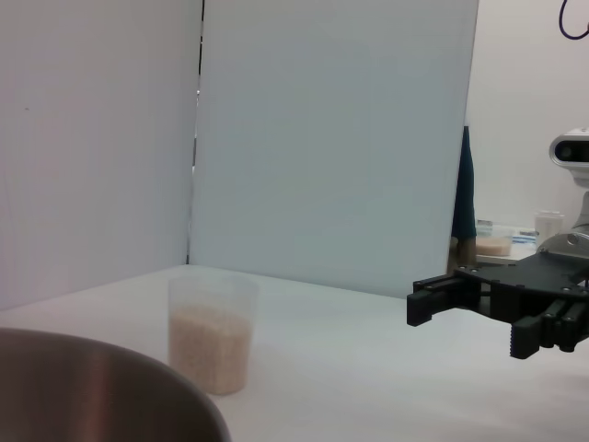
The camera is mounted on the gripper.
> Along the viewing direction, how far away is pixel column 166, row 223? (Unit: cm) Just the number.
82
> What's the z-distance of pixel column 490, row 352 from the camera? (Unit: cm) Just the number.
57
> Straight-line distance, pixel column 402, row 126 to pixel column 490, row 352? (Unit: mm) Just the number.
326
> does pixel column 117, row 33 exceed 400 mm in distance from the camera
yep
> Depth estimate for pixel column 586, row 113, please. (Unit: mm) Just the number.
2235
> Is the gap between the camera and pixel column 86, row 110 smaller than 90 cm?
yep
